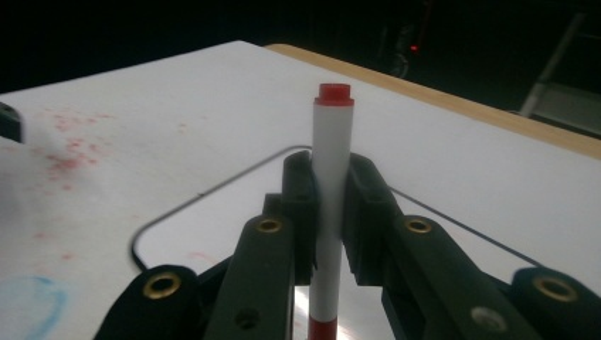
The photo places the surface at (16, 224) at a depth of one hundred ninety-three millimetres.
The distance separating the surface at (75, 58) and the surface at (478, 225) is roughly one thousand forty-one millimetres.
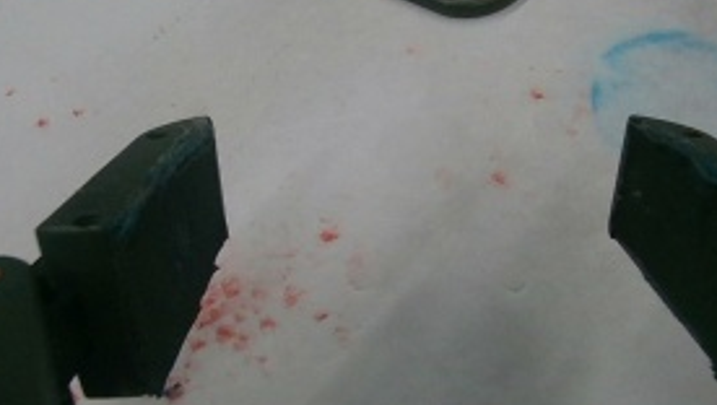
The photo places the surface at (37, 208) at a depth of one hundred sixty-seven millimetres.
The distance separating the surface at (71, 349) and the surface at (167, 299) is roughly fourteen millimetres.
